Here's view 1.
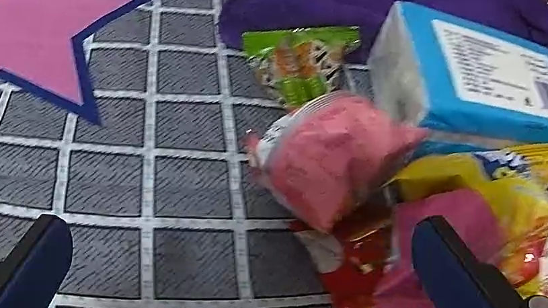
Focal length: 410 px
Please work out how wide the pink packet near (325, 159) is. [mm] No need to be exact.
59 millimeters
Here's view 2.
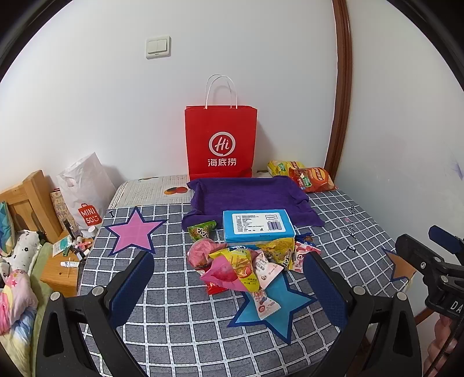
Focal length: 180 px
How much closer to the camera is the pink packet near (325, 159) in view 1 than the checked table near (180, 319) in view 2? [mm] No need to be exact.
84 millimeters
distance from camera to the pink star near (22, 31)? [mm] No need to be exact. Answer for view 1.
239 millimeters
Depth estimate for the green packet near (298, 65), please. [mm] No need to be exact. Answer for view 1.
201 millimeters
